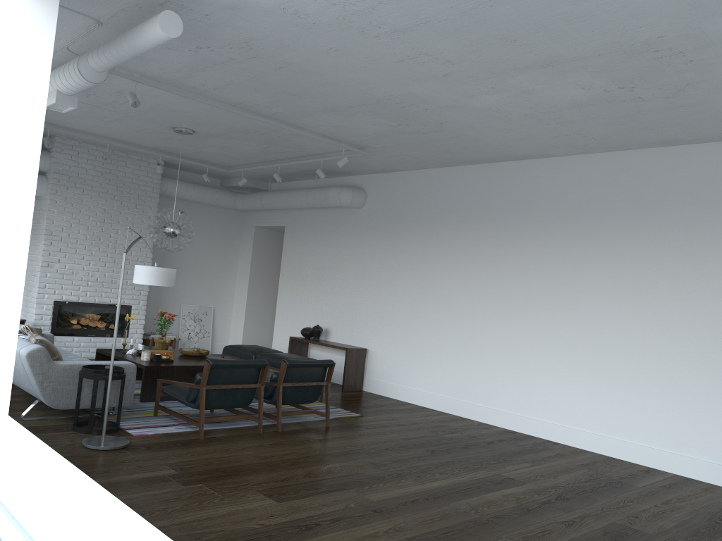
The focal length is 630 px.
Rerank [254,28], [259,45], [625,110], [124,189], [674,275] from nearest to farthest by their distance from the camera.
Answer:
1. [254,28]
2. [259,45]
3. [625,110]
4. [674,275]
5. [124,189]

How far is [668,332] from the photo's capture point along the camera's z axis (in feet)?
20.3

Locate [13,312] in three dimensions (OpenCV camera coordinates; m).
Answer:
(-1.81, 0.22, 3.25)

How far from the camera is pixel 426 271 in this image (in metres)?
8.50

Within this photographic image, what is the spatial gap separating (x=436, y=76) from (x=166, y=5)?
6.92 ft

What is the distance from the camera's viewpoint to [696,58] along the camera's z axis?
4217 millimetres

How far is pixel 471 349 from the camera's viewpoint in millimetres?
7849

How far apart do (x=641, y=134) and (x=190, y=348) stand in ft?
18.6

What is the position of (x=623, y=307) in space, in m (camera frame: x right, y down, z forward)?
(2.74, 0.39, 6.52)

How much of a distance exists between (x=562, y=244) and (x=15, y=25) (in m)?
5.70

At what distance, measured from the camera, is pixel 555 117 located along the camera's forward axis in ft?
19.0

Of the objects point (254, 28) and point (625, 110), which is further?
point (625, 110)

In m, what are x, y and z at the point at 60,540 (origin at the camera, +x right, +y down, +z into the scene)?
(-0.89, 0.80, 1.86)

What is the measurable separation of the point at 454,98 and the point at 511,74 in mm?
805

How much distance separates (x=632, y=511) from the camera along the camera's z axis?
4.69 metres

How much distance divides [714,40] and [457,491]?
11.6ft

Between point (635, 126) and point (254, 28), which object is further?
point (635, 126)

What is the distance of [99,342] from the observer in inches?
376

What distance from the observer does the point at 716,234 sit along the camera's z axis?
595cm

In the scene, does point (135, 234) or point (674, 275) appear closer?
point (674, 275)

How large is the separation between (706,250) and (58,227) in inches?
327

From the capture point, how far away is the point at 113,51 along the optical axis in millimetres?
4143

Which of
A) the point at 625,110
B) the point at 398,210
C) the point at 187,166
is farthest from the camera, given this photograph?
the point at 187,166
